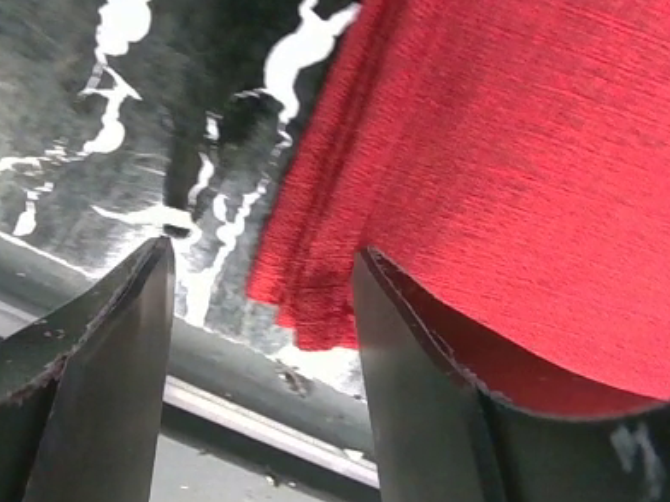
gripper to the cloth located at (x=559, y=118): go left or go right?
=> right
By how much should the gripper move forward to bring its tips level with the cloth?
=> 1.5cm
